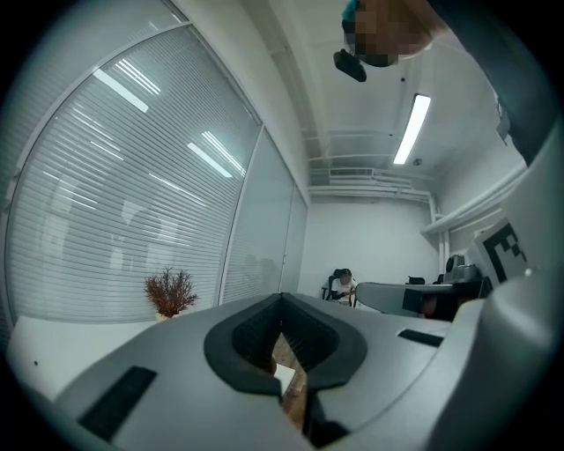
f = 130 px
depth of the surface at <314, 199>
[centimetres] 310.8 centimetres.
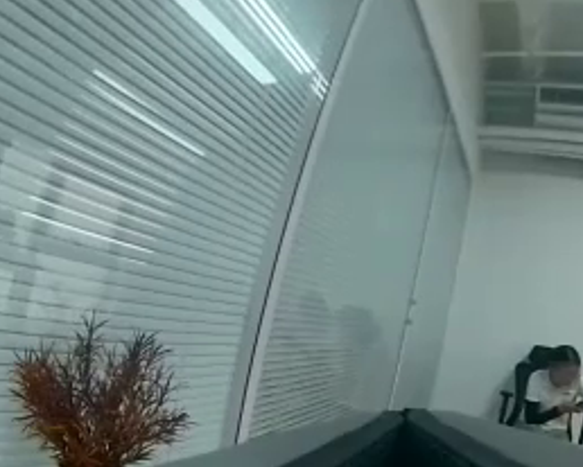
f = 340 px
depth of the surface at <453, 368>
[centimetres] 227.1 centimetres.
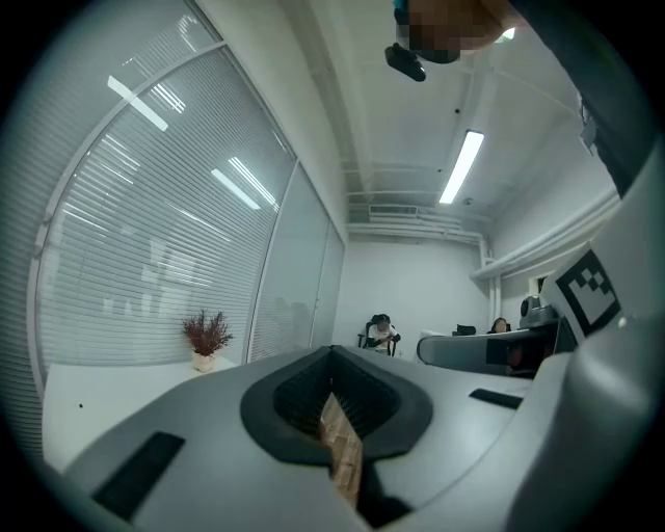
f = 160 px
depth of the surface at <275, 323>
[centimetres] 118.4 centimetres.
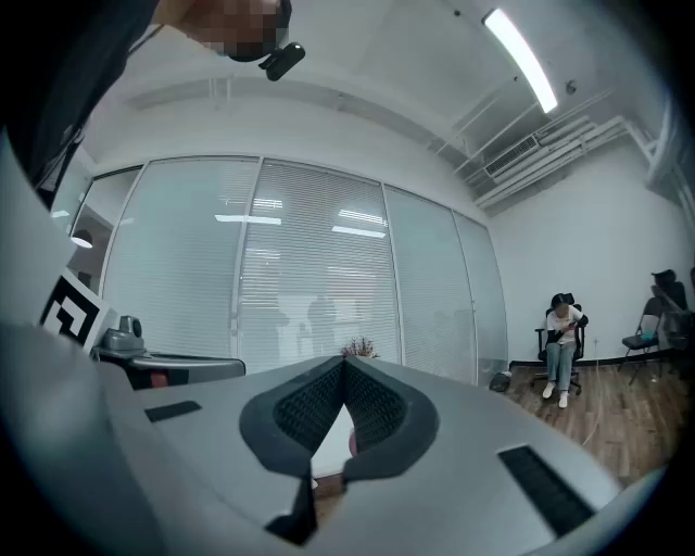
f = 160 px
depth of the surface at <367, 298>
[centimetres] 112.8 centimetres.
